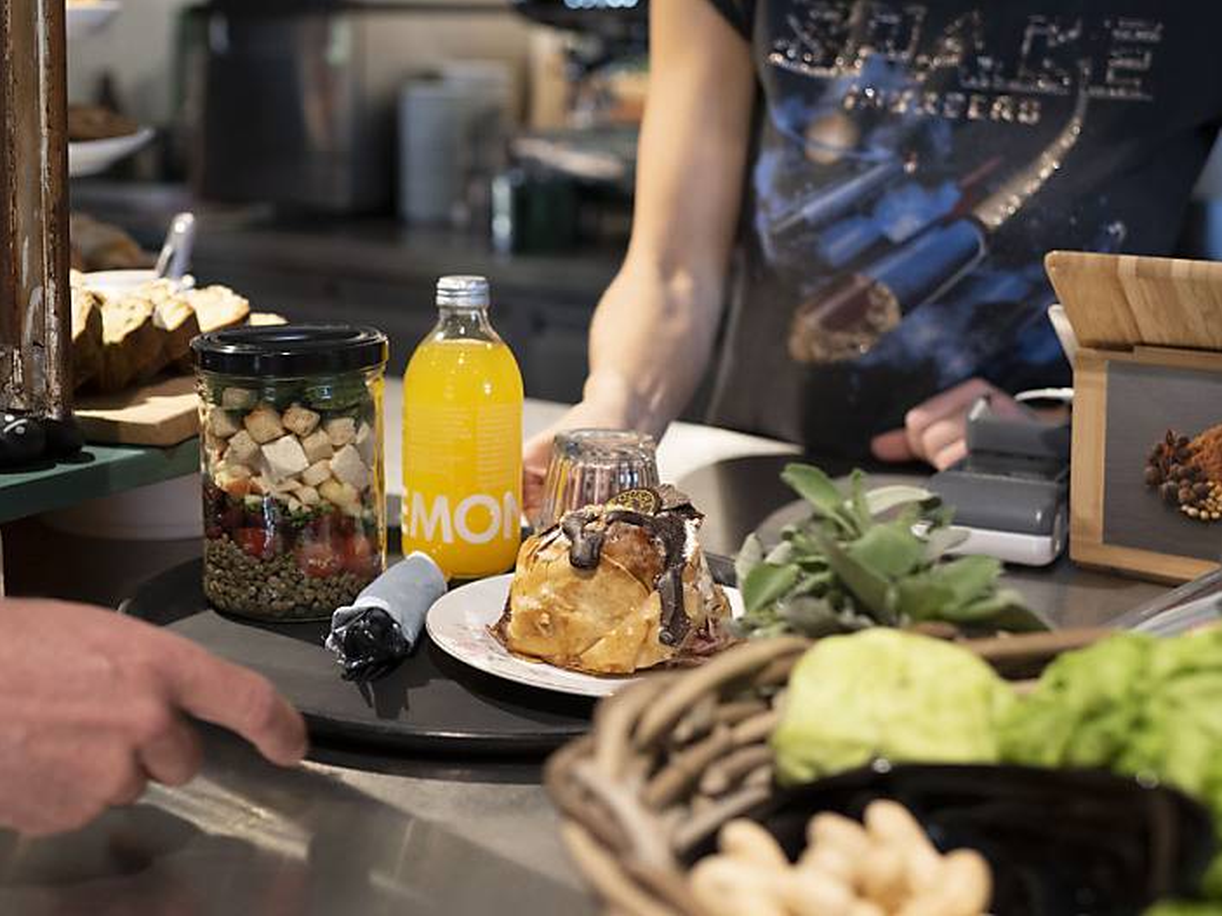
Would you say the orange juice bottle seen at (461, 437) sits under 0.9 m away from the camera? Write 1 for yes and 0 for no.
0
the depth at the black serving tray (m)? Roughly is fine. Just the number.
1.4
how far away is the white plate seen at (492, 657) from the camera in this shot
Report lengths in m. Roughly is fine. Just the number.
1.5
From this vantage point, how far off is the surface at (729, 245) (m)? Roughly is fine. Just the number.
2.3
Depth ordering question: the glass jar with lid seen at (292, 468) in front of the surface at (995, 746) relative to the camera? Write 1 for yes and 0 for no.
0
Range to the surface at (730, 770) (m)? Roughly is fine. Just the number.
1.2
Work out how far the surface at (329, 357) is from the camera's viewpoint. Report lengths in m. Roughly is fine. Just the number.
1.5
